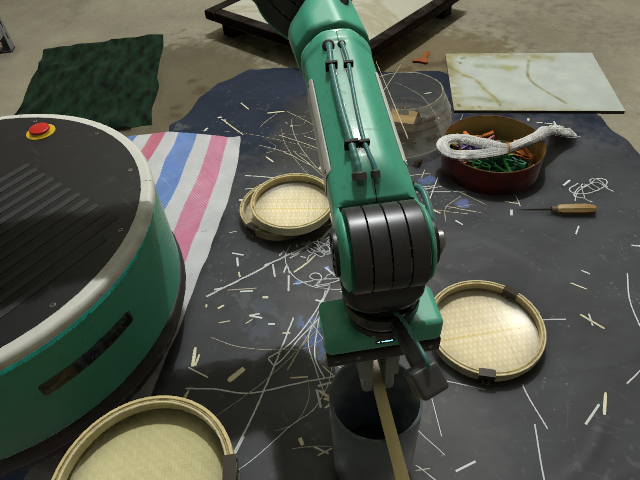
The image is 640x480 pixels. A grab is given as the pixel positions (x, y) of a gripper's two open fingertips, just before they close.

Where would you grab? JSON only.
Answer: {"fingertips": [[23, 137], [56, 126]]}

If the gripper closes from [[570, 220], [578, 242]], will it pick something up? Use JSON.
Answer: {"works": false, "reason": "misses"}

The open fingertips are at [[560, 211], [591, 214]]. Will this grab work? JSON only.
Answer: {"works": false, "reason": "too_narrow"}

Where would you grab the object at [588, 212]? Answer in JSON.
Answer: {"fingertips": [[569, 203], [577, 222]]}

